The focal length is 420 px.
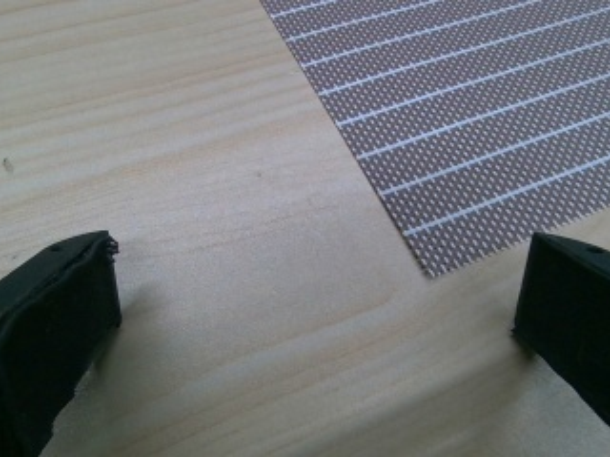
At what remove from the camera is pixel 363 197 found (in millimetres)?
110

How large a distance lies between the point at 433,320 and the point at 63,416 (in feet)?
0.272

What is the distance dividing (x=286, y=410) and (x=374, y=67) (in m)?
0.103

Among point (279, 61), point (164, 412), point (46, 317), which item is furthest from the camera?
point (279, 61)

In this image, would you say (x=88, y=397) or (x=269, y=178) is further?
(x=269, y=178)

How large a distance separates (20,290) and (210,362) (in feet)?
0.139

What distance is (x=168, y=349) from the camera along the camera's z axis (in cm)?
9.0

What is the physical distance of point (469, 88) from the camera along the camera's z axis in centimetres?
12.9

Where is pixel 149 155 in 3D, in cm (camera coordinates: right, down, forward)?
(-4.3, -2.0, 11.3)

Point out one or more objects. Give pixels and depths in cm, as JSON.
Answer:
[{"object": "placemat", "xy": [467, 115], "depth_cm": 12.4}]

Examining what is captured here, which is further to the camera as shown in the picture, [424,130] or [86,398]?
[424,130]

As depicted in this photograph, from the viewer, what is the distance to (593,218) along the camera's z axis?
111 mm

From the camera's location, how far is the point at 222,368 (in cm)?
8.9

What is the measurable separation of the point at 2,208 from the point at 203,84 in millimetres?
65

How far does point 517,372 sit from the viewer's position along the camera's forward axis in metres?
0.092

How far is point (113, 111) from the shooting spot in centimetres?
11.9

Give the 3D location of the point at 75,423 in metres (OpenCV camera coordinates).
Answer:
(-0.048, 0.041, 0.083)

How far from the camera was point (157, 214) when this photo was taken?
10.5 cm
